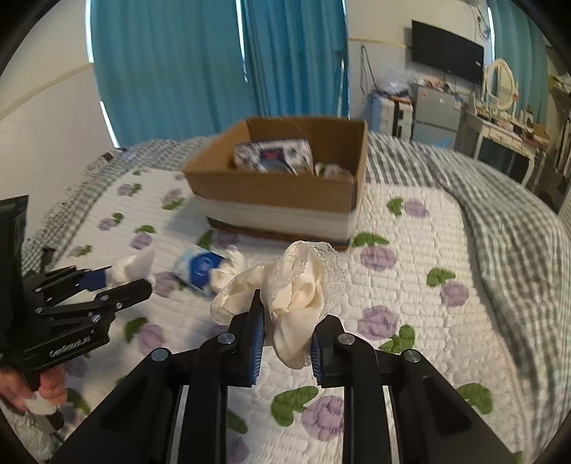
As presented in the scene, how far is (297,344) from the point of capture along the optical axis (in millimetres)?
88

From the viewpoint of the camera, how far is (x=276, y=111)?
1.923 metres

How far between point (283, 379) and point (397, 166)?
415 millimetres

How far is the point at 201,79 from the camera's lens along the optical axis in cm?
112.1

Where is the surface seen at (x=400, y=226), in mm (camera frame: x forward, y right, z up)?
(289, 169, 19)

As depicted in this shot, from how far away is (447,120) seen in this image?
44.54 inches

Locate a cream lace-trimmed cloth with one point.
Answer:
(296, 282)

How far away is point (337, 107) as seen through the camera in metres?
1.734

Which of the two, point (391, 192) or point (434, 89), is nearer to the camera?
point (391, 192)

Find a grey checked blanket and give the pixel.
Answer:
(500, 221)

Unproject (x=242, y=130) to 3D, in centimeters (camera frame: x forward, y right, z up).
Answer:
(35.3, -7.6, 19.4)

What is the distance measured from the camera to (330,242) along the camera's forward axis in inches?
10.49

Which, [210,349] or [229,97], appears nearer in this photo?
[210,349]

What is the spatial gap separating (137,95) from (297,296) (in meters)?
1.247

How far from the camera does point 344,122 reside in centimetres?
30.8

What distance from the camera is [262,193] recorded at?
0.775 ft

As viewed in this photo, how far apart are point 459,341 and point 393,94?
1688 mm

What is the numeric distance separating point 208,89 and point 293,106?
91.7cm

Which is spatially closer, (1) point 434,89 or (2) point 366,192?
(2) point 366,192
